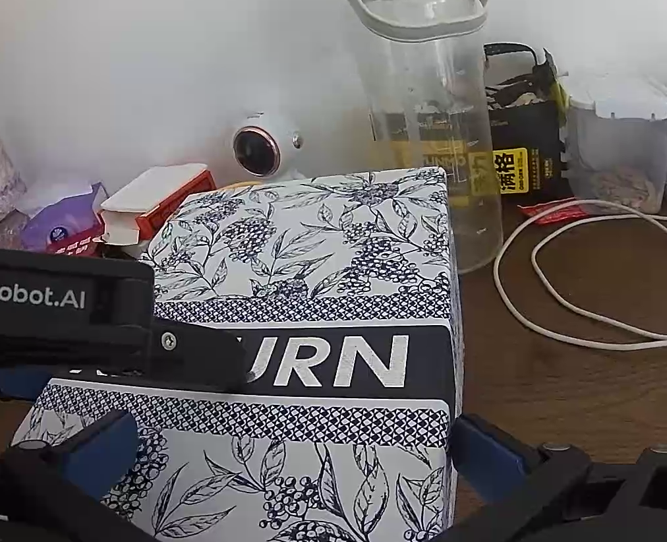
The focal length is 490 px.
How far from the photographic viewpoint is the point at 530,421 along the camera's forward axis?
0.273 metres

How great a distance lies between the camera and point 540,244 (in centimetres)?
41.6

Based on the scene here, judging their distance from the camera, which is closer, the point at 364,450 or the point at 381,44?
the point at 364,450

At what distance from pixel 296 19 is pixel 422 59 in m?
0.239

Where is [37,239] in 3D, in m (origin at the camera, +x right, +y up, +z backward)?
(-0.432, 0.052, -0.629)

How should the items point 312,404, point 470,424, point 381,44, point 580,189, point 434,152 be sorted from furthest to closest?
point 580,189
point 434,152
point 381,44
point 312,404
point 470,424

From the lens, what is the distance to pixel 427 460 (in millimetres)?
113

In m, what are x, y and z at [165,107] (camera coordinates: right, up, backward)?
(-0.217, 0.217, -0.596)

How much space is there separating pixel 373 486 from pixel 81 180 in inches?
27.54

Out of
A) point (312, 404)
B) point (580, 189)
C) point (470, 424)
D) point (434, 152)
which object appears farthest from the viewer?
point (580, 189)

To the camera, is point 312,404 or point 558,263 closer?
point 312,404

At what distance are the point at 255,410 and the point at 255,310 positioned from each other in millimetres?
41

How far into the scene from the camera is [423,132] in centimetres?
37.3

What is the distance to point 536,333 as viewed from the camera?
33.2 centimetres

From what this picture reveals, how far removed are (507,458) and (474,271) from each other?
33.1cm

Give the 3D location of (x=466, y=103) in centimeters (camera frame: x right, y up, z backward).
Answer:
(10.1, 12.5, -34.5)

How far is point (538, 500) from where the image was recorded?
6.7cm

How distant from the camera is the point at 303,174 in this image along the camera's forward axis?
1.989 feet

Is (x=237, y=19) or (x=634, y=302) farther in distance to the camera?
(x=237, y=19)

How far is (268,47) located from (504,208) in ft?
1.041

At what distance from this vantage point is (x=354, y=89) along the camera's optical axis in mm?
534

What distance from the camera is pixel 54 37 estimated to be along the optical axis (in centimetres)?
55.5

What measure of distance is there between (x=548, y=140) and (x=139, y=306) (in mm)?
457
